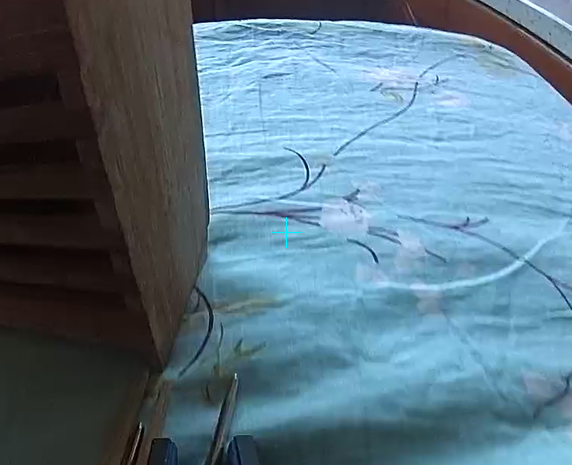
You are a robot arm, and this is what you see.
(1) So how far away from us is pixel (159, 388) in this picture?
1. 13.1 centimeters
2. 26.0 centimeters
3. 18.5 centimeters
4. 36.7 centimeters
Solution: 1
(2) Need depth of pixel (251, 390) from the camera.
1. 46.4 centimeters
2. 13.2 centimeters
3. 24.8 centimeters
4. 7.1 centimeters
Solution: 2
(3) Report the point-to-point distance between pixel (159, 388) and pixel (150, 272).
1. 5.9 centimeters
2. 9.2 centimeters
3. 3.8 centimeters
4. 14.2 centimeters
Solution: 3
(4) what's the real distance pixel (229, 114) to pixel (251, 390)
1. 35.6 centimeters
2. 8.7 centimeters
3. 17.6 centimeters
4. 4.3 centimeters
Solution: 3
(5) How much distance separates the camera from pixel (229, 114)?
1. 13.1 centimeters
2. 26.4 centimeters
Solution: 2
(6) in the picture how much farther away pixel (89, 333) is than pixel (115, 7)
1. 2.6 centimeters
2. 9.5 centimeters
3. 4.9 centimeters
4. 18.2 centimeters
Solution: 3
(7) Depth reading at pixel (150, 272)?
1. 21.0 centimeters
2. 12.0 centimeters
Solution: 2
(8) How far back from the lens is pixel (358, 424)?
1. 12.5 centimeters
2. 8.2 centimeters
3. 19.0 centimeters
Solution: 1
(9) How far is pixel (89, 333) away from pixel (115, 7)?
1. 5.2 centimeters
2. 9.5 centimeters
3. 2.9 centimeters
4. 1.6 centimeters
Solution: 2
